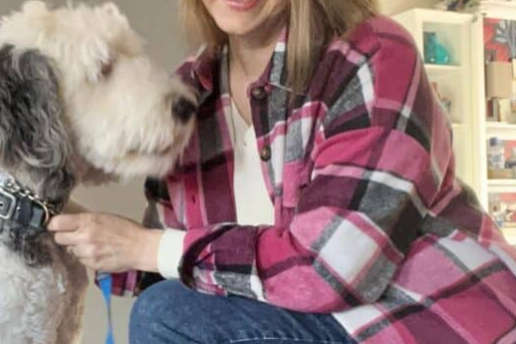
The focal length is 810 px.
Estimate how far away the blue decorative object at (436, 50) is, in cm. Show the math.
Edges: (435, 31), (435, 65)
Actual size ≈ 26.3 cm
Apparent size = 65 - 31 = 34 px
Depth = focal length · actual size / apparent size = 810 · 26.3 / 34 = 626.6 cm
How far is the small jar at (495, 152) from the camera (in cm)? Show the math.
Edges: (495, 137), (496, 171)
Actual size ≈ 28.8 cm
Apparent size = √((496 - 495)² + (171 - 137)²) = 34 px
Depth = focal length · actual size / apparent size = 810 · 28.8 / 34 = 686.1 cm
